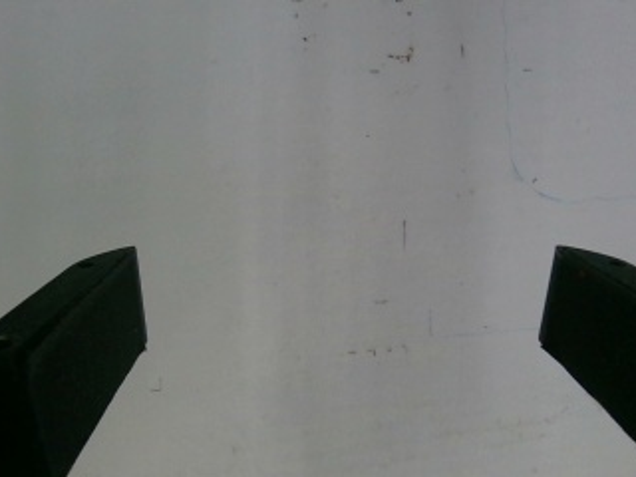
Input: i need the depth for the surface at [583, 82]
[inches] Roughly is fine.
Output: Its depth is about 10 in.
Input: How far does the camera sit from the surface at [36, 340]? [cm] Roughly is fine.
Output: Somewhere near 6 cm.
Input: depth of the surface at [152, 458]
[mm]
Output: Around 227 mm.
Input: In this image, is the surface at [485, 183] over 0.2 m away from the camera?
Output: yes
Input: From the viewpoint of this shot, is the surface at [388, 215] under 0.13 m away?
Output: no
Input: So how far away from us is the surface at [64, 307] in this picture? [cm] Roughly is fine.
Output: Its depth is about 7 cm.
